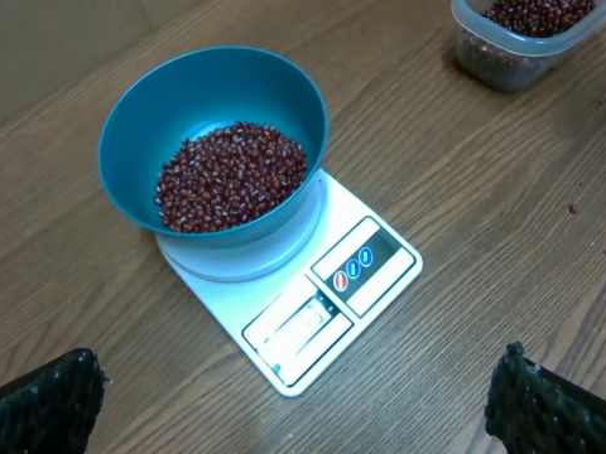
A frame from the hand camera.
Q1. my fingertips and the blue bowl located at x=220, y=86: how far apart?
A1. about 308 mm

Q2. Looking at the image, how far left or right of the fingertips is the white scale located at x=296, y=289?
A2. left: 5 mm

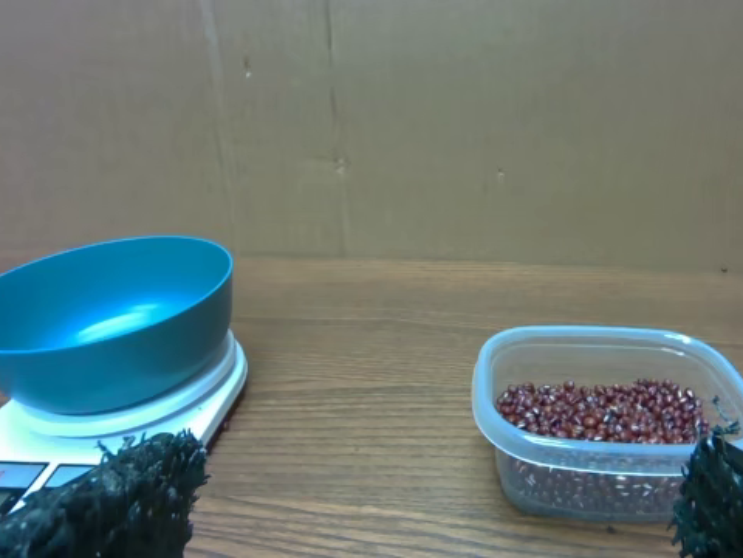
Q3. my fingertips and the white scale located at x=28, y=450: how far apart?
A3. about 349 mm

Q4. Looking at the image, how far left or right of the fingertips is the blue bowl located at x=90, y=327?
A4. left: 286 mm

